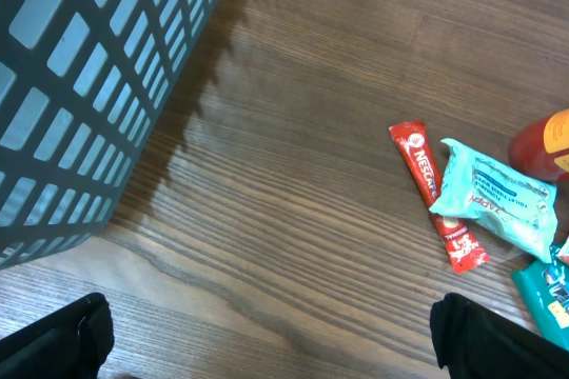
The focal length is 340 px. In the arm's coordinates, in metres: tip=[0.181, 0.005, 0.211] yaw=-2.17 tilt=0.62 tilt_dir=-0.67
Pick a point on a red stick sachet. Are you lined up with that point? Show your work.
Red stick sachet: pixel (467, 253)
Where the gripper would land if lowered vertically: (263, 265)
Gap right in the image ≈ 0.190 m
Gap up in the image ≈ 0.013 m
Image right, in the arm's axes = (cos(yaw), sin(yaw)) = (cos(-2.17), sin(-2.17)) = (-0.564, -0.826)
Image up, in the arm's axes = (-sin(yaw), cos(yaw)) = (0.826, -0.564)
Move = gap right · image right + gap up · image up = 0.190 · (-0.564, -0.826) + 0.013 · (0.826, -0.564) = (-0.096, -0.164) m
Goal = tip + move = (0.181, 0.005) + (-0.096, -0.164) = (0.085, -0.159) m
Length of the move = √((-0.096)² + (-0.164)²) = 0.190 m
Lined up (within 0.02 m)? 0.190 ≥ 0.02, so no
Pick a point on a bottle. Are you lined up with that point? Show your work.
Bottle: pixel (561, 148)
Where the gripper would land if lowered vertically: (263, 265)
Gap right in the image ≈ 0.248 m
Gap up in the image ≈ 0.102 m
Image right, in the arm's axes = (cos(yaw), sin(yaw)) = (cos(-2.17), sin(-2.17)) = (-0.564, -0.826)
Image up, in the arm's axes = (-sin(yaw), cos(yaw)) = (0.826, -0.564)
Move = gap right · image right + gap up · image up = 0.248 · (-0.564, -0.826) + 0.102 · (0.826, -0.564) = (-0.056, -0.262) m
Goal = tip + move = (0.181, 0.005) + (-0.056, -0.262) = (0.125, -0.257) m
Length of the move = √((-0.056)² + (-0.262)²) = 0.268 m
Lined up (within 0.02 m)? 0.268 ≥ 0.02, so no
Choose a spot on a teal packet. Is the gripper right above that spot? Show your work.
Teal packet: pixel (492, 195)
Where the gripper would land if lowered vertically: (263, 265)
Gap right in the image ≈ 0.203 m
Gap up in the image ≈ 0.065 m
Image right, in the arm's axes = (cos(yaw), sin(yaw)) = (cos(-2.17), sin(-2.17)) = (-0.564, -0.826)
Image up, in the arm's axes = (-sin(yaw), cos(yaw)) = (0.826, -0.564)
Move = gap right · image right + gap up · image up = 0.203 · (-0.564, -0.826) + 0.065 · (0.826, -0.564) = (-0.061, -0.204) m
Goal = tip + move = (0.181, 0.005) + (-0.061, -0.204) = (0.120, -0.199) m
Length of the move = √((-0.061)² + (-0.204)²) = 0.213 m
Lined up (within 0.02 m)? 0.213 ≥ 0.02, so no
